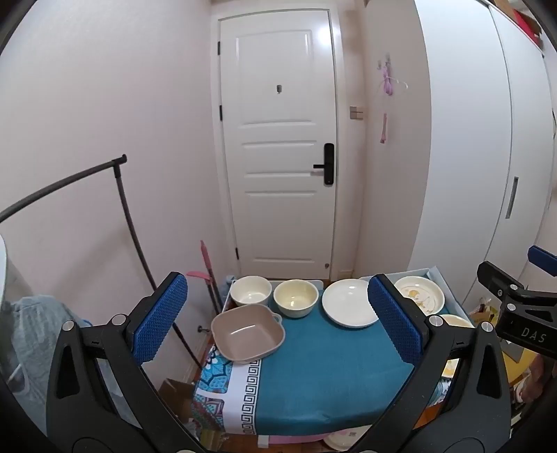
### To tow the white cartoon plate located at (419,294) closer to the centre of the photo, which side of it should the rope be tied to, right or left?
Left

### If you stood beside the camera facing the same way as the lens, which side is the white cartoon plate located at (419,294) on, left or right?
Right

